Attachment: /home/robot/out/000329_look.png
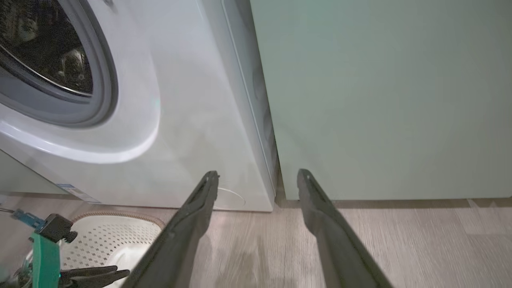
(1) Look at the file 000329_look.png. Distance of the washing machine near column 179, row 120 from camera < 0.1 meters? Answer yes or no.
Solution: no
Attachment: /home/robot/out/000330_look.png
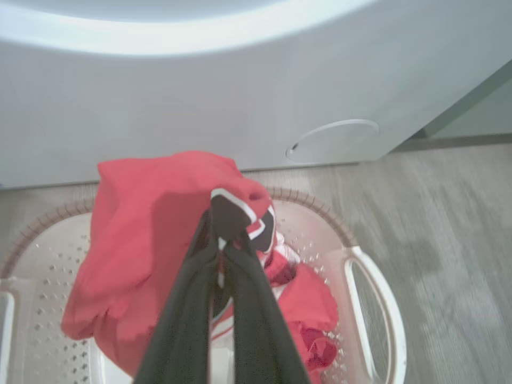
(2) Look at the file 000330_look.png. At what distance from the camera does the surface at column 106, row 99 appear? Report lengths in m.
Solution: The surface at column 106, row 99 lies at roughly 0.201 meters from the camera.
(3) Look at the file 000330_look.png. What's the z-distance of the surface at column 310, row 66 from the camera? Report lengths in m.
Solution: The distance from the camera to the surface at column 310, row 66 is 0.205 meters.
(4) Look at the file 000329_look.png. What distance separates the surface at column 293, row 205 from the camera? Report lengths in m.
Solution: The scene depth at the surface at column 293, row 205 is 0.495 meters.
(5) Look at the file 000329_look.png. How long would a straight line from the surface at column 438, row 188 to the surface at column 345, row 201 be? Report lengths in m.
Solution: distance from the surface at column 438, row 188 to the surface at column 345, row 201 is roughly 0.189 meters
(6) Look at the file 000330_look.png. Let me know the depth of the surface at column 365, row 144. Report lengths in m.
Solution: The camera is separated from the surface at column 365, row 144 by 0.368 meters.
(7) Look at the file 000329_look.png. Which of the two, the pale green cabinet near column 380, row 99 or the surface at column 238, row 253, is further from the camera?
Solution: Ranking the pale green cabinet near column 380, row 99 and the surface at column 238, row 253 by depth, the farther comes out as the surface at column 238, row 253.
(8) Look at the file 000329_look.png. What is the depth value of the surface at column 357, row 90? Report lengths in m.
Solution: The scene depth at the surface at column 357, row 90 is 0.210 meters.
